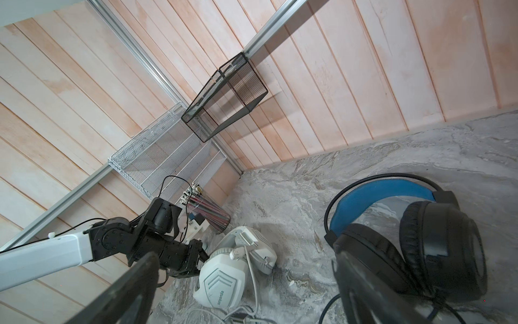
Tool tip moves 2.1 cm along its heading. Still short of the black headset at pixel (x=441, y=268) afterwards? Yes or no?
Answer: yes
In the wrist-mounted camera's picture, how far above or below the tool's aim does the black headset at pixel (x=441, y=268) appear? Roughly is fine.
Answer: down: 8 cm
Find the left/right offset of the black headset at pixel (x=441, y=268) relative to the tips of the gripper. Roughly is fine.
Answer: right: 20 cm
